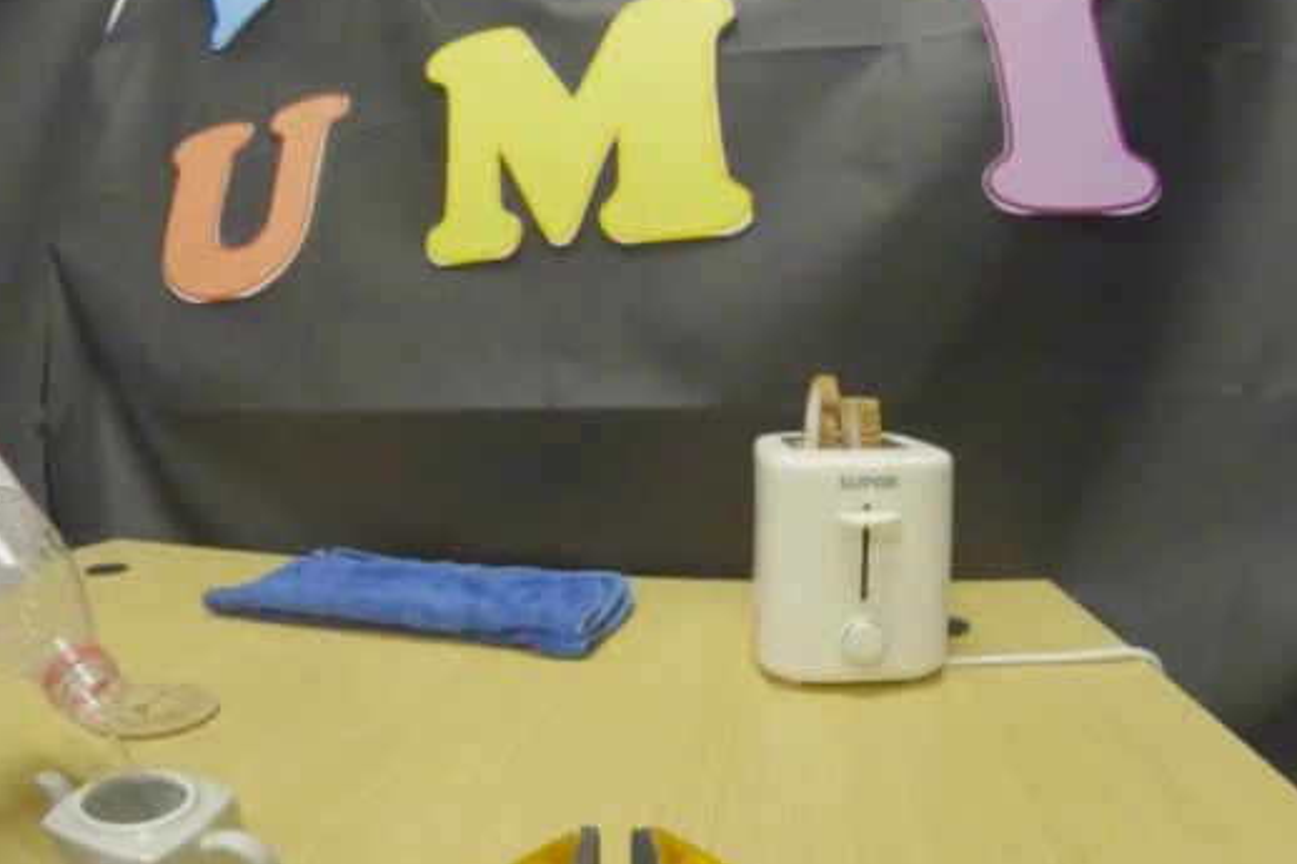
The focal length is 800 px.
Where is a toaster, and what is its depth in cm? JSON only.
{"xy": [852, 557], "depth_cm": 46.7}
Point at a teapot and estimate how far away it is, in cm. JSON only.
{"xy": [158, 845], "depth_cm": 19.7}
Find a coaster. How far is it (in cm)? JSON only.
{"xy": [158, 709], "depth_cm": 41.8}
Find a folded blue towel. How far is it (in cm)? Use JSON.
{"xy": [421, 594], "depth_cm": 63.8}
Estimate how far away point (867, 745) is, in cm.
39.8
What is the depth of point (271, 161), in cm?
89.1
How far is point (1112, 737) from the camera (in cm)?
36.4
